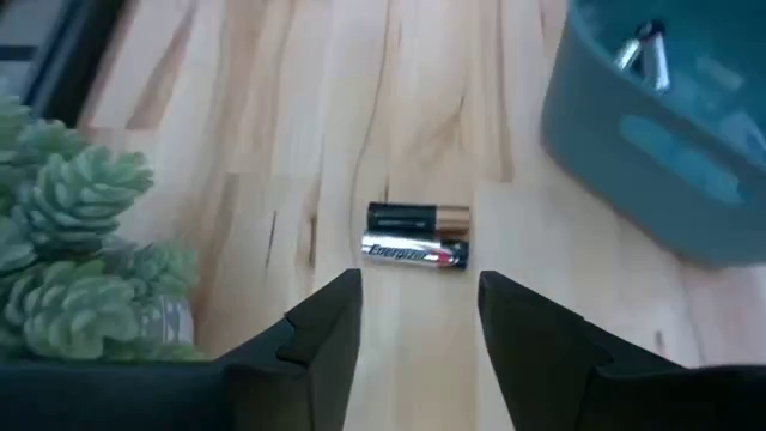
### Which way is the Duracell battery at pixel (445, 219) from the fingertips, left or right, and how far?
Right 1.7 centimetres

### Forward gap along the tool axis between gripper tips and the Duracell battery at pixel (445, 219)?
A. 5.2 centimetres B. 7.3 centimetres
B

